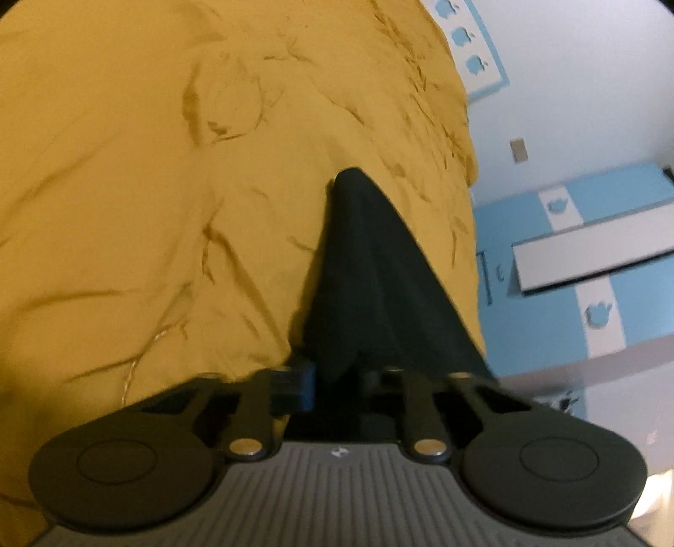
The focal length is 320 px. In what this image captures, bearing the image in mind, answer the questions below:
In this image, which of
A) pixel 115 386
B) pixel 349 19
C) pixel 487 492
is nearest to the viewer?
pixel 487 492

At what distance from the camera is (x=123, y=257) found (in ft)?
0.289

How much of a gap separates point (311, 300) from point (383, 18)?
986mm

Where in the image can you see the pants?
(366, 274)

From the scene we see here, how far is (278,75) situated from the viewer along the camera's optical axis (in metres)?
0.201

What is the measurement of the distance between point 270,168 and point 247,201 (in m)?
0.033

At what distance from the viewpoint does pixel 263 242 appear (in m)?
0.154

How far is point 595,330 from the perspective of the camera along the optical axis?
113.5cm

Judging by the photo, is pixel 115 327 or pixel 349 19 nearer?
pixel 115 327

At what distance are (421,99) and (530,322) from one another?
121.2 cm

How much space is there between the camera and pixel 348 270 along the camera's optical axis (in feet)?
0.591

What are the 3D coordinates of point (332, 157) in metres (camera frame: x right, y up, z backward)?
(-0.005, 0.096, -0.234)

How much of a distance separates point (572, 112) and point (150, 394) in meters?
2.246

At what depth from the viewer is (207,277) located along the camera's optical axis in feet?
0.402

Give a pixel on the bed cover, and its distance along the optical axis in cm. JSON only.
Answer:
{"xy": [126, 168], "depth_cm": 9.5}

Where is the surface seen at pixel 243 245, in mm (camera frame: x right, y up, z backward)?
(-45, 16, -142)

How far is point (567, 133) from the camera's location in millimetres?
1457

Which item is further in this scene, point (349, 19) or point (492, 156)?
point (492, 156)

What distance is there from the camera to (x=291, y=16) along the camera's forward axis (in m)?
0.247
